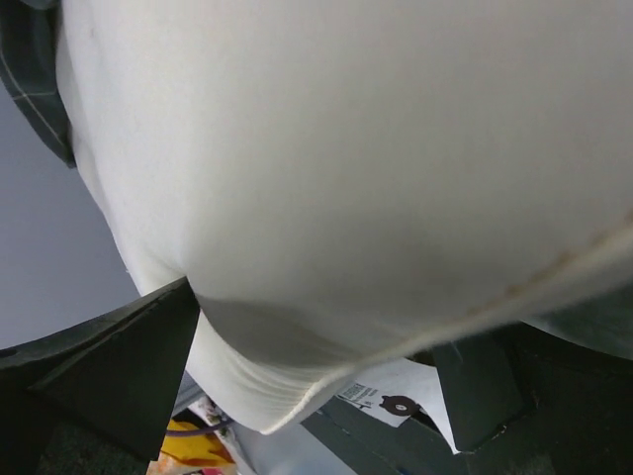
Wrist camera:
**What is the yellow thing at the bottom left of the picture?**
It looks like part of a shiny yellow package with some red on it, but it is mostly cut off.

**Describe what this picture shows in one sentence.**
A close-up of a large, soft white fabric object with a stitched edge, with dark gripper fingers at the lower left and lower right and a few other items partly visible behind it.

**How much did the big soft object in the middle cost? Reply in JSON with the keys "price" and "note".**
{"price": null, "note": "The photo does not show what it cost, so I can't tell."}

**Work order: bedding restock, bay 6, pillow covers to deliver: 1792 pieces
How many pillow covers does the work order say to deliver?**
The work order says to deliver 1792 pieces.

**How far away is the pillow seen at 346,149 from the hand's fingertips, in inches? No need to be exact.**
approx. 3 in

